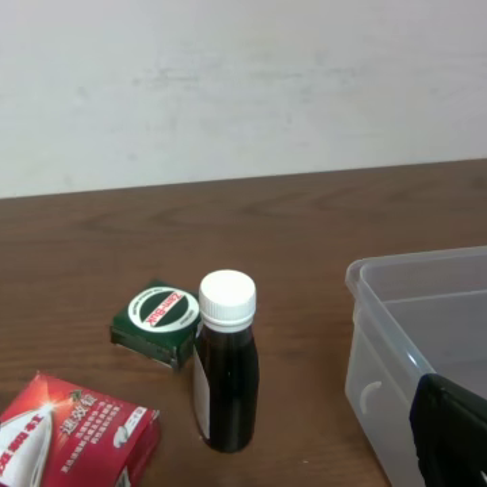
**Question:** If the photo were flipped vertically, which side would the small green box @ 154,325 be on, left or right?
**Answer:** left

**Question:** If the robot was trying to centre the small green box @ 154,325, did its aim overshoot to the right?
**Answer:** yes

**Question:** Counting pixel columns from the left edge, does the red box @ 79,437 come before the middle column?
**Answer:** yes

